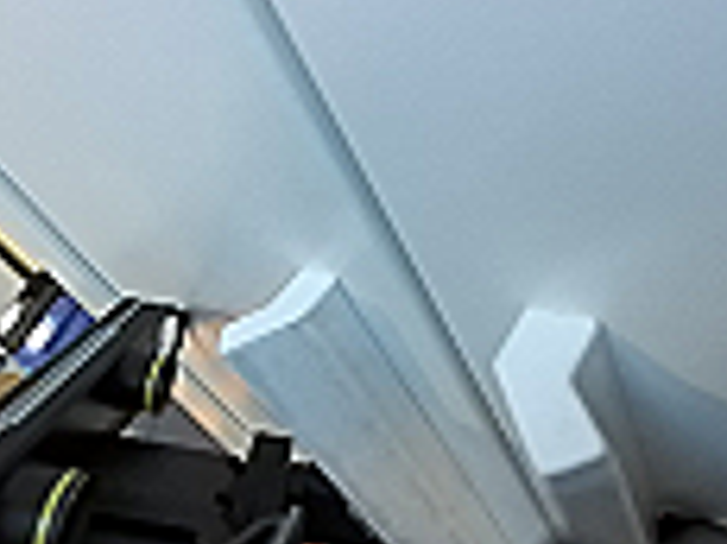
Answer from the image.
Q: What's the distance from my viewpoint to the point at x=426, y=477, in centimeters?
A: 16.6
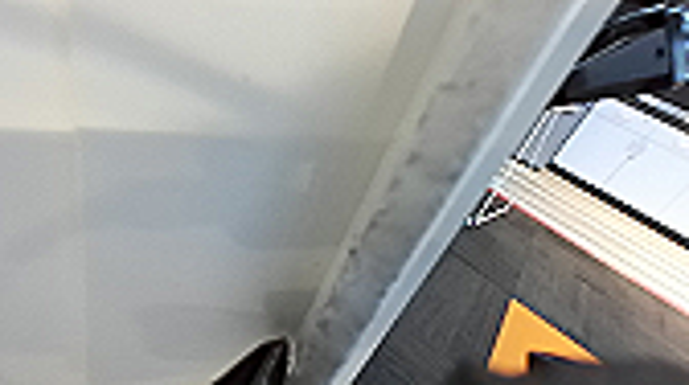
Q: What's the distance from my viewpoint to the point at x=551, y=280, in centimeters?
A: 201.9
